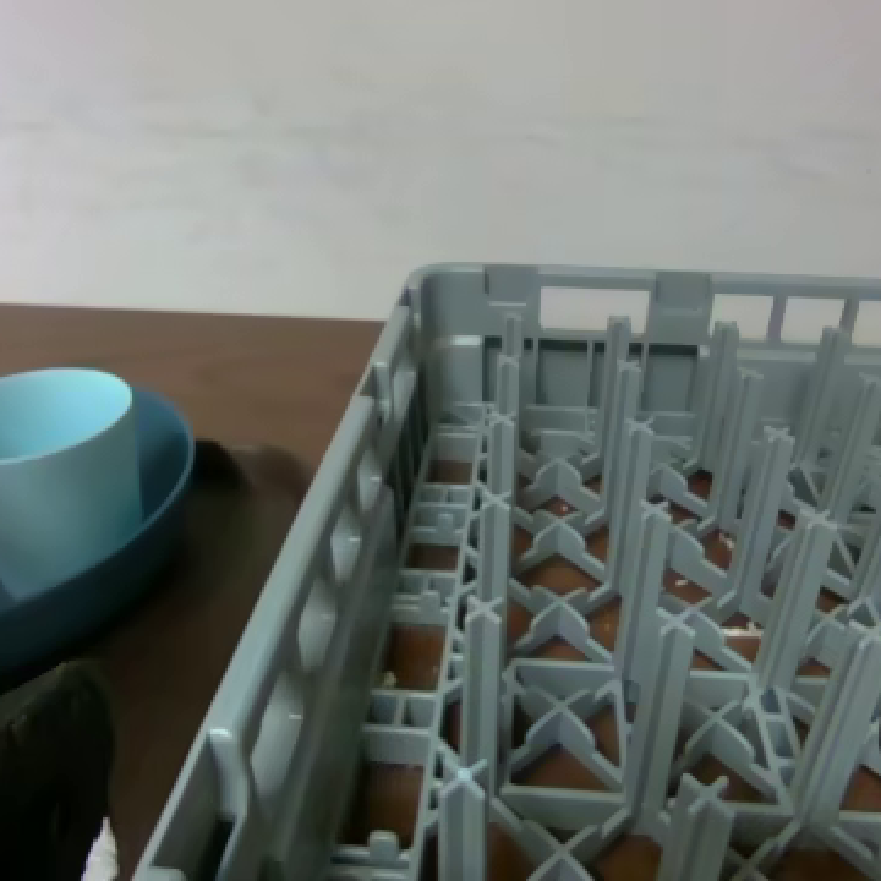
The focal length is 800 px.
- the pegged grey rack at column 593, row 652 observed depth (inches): 12.1
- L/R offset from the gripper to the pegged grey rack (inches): right 1.7
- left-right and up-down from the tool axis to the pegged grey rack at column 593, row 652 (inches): right 1.7, then down 5.2
